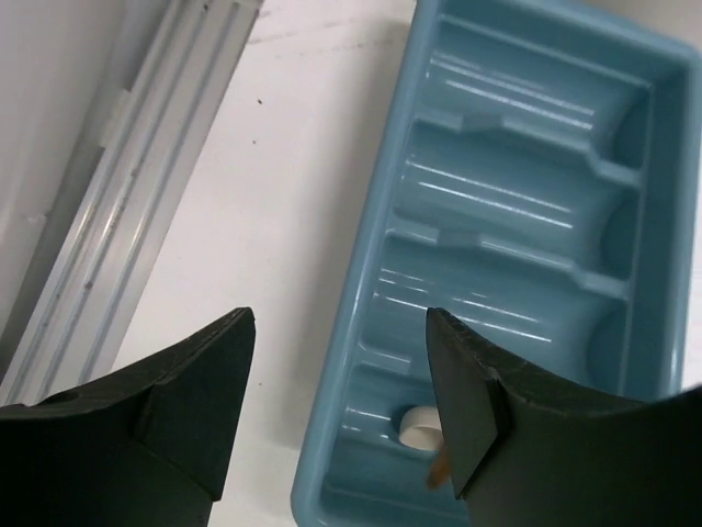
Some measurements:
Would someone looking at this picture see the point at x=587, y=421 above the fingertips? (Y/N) N
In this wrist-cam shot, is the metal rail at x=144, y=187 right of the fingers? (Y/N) N
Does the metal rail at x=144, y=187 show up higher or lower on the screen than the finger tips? higher
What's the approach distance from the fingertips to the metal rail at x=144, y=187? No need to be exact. ~0.26 metres
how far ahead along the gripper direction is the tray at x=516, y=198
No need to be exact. ~0.27 metres
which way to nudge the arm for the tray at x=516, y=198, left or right right
